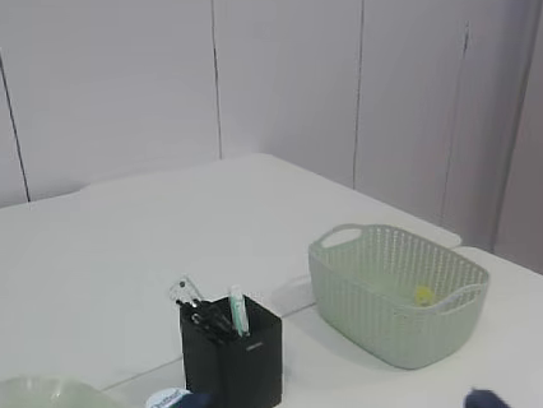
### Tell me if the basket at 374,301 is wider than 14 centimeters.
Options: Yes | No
Yes

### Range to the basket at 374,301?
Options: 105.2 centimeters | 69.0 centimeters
69.0 centimeters

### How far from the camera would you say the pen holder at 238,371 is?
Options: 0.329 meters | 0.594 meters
0.594 meters

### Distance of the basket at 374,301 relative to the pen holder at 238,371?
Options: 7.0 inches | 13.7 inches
7.0 inches

